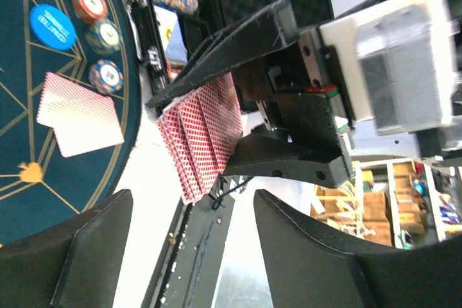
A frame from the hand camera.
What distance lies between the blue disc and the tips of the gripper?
0.289 meters.

